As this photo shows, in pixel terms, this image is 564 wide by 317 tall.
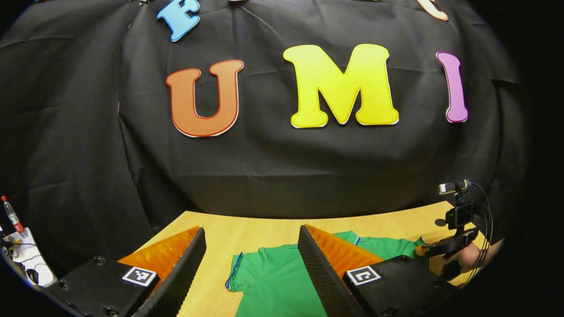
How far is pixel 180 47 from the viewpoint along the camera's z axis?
22.88 inches

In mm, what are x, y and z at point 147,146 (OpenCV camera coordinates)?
(-509, -51, 590)

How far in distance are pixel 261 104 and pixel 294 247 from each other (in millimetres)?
494

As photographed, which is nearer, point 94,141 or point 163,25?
point 94,141

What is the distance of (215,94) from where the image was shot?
59.3 cm

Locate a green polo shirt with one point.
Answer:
(276, 310)

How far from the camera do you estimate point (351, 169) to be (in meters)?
0.574

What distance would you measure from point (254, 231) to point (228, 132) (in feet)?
1.234

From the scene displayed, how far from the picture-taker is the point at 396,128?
0.522 m

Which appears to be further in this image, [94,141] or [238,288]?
[94,141]

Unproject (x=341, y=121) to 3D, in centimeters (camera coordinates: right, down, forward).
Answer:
(18.4, -12.4, 54.9)

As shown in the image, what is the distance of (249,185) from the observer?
62.8 cm

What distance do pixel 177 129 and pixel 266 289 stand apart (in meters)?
0.637

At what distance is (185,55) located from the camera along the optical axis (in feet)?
1.921

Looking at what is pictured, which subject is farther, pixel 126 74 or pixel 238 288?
pixel 126 74

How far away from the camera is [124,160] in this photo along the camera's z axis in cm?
56.8

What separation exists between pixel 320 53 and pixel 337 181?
0.466 m

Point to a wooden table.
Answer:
[216,307]

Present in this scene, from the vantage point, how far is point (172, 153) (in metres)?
0.621
